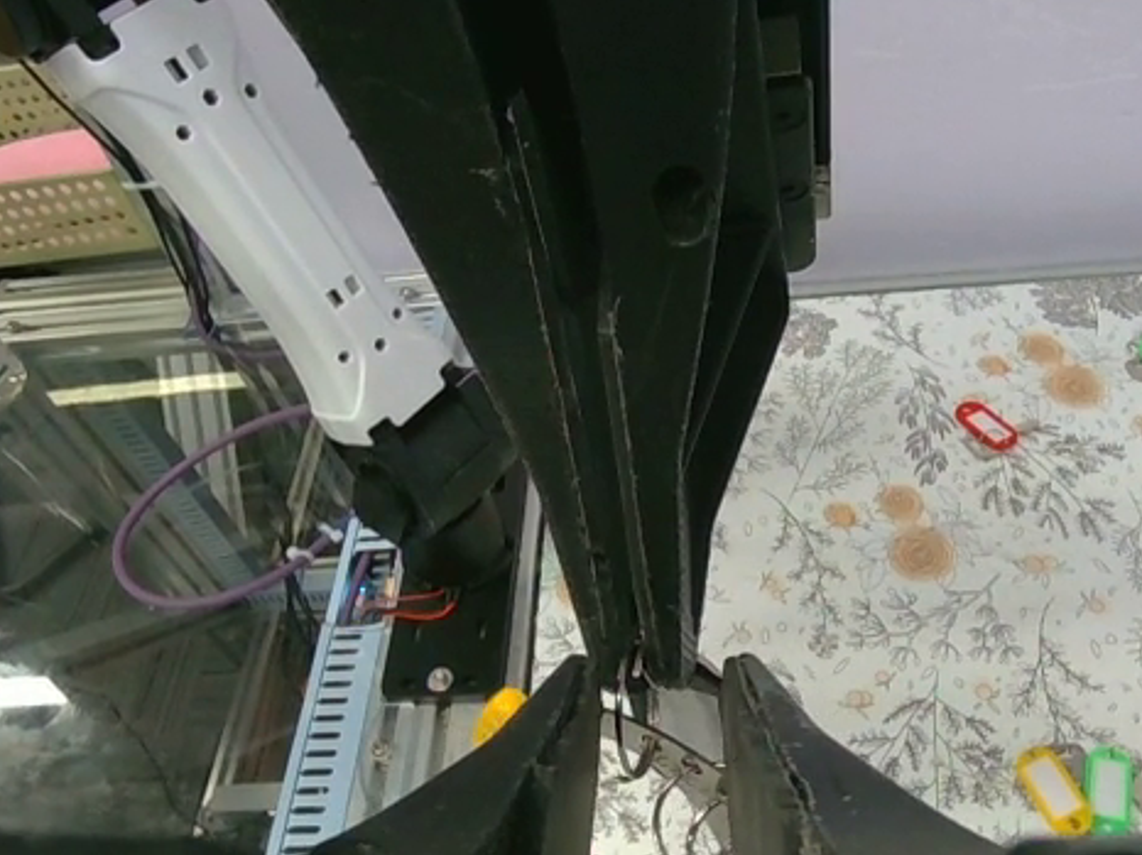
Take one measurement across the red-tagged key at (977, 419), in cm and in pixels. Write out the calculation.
Physical size: about 4.7 cm
Opposite edges: (959, 404), (1013, 447)
Size in the image = sqrt((1013 - 959)^2 + (447 - 404)^2) = 69 px
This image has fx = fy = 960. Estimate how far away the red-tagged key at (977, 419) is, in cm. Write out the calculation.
Distance = focal length * physical size / size in the image = 960 * 4.7 / 69 = 65.4 cm
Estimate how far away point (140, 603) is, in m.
0.61
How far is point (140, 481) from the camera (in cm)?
68.2
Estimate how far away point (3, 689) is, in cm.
58.2
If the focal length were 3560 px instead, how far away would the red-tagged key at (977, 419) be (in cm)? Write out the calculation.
Distance = focal length * physical size / size in the image = 3560 * 4.7 / 69 = 242.5 cm
